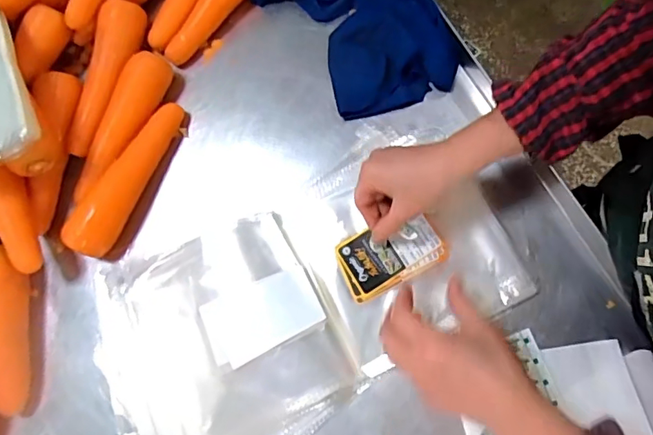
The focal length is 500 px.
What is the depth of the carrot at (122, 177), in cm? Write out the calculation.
Edges: (170, 102), (79, 255)
Physical size ≈ 19.9 cm
Apparent size = √((170 - 79)² + (255 - 102)²) = 178 px
Depth = focal length × physical size / apparent size = 500 × 19.9 / 178 = 55.9 cm
